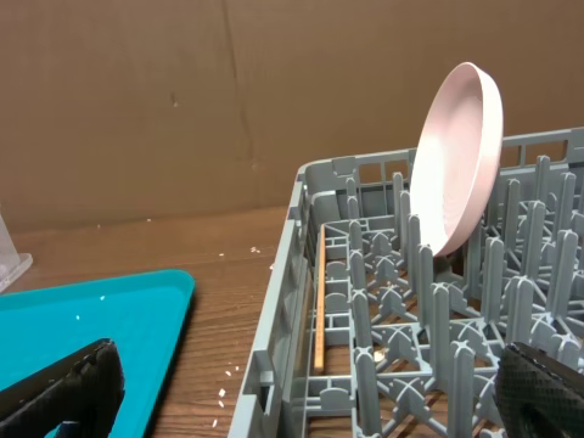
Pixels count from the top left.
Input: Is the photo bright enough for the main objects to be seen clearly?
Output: The photo is adequately lit, and the main objects are clearly visible.
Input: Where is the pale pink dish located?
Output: The pale pink dish is standing upright in the grey rack.
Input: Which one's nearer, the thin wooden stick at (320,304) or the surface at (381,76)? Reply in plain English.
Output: Comparing how far the thin wooden stick at (320,304) and the surface at (381,76) are from the camera, the nearer is the thin wooden stick at (320,304).
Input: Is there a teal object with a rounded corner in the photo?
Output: Yes, there is.
